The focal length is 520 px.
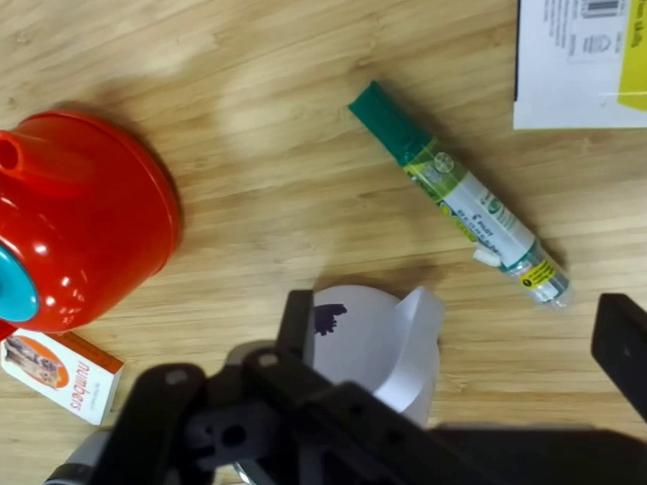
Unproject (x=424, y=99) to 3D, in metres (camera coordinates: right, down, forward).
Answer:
(0.045, -0.063, 0.227)

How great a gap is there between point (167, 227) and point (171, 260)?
0.05 m

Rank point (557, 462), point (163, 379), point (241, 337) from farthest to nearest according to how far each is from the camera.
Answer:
1. point (241, 337)
2. point (163, 379)
3. point (557, 462)

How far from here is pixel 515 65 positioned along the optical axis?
197mm

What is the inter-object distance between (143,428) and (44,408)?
0.52 m

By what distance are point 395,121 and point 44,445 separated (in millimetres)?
566

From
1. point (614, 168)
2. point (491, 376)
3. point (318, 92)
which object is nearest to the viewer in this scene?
point (614, 168)

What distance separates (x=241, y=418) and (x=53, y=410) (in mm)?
500

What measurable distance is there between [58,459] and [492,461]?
0.64 meters

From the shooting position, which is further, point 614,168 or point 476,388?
point 476,388

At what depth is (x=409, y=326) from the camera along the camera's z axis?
0.760ft

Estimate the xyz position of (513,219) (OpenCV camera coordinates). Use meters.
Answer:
(0.086, -0.010, 0.228)

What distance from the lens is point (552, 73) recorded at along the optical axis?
0.633 feet

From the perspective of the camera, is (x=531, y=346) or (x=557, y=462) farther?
(x=531, y=346)

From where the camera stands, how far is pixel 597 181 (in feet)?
0.72

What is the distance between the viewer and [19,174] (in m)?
0.21

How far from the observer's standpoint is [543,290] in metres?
0.23

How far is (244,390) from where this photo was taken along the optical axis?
0.369 ft

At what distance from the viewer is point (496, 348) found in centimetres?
29.2

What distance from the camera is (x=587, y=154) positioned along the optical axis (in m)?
0.21

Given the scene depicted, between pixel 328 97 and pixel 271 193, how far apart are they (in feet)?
0.22

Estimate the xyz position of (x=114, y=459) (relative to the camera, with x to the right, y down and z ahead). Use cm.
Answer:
(-3.4, 3.6, 8.8)

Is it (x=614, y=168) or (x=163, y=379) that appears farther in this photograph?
(x=614, y=168)
